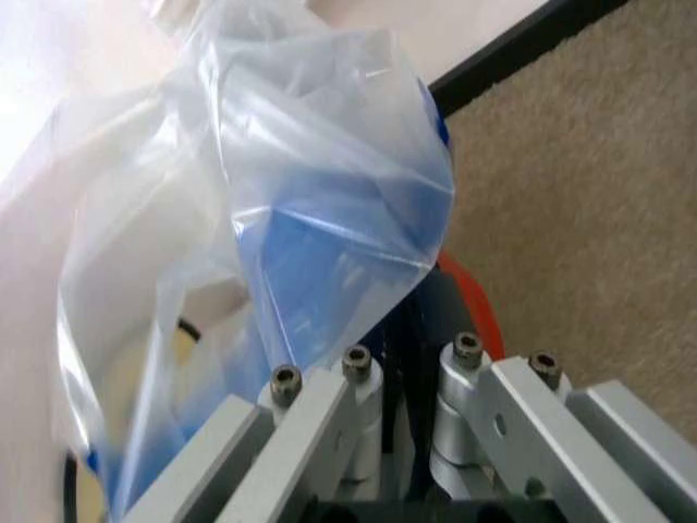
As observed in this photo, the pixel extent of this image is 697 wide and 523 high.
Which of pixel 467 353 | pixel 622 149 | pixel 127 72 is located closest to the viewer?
pixel 467 353

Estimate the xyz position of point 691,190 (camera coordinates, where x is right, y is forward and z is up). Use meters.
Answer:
(0.310, 0.313, 0.049)

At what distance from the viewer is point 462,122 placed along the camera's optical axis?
47.2cm

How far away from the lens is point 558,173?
38.6cm

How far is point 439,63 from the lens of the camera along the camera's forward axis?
43.7cm

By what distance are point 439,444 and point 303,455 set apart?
4.9 cm

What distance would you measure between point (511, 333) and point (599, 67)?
238 millimetres

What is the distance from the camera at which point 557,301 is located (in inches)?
14.23

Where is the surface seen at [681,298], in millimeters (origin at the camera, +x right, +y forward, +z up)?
(290, 302, -22)

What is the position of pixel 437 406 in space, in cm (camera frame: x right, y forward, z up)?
(2.5, 9.6, -2.9)

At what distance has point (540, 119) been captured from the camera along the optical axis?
0.41 metres

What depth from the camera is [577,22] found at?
0.39 meters

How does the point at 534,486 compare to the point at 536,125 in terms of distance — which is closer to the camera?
the point at 534,486

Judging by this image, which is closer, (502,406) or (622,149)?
(502,406)

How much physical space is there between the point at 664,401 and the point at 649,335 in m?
0.04

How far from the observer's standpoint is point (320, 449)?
68mm

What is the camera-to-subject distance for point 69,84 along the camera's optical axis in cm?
43.9

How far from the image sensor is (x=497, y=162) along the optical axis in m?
0.43

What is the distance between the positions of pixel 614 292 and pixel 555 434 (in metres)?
0.35

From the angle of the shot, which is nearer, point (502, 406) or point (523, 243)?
point (502, 406)

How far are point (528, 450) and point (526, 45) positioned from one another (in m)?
0.45

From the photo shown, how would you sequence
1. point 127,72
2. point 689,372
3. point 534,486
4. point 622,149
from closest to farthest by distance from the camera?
point 534,486, point 689,372, point 622,149, point 127,72

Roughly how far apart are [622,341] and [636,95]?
188 mm
